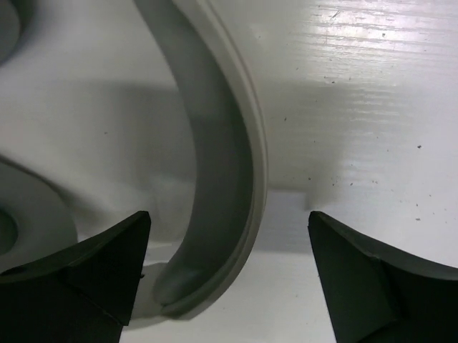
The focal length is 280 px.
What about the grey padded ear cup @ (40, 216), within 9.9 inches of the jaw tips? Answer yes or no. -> yes
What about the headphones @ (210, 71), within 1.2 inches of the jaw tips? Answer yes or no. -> no
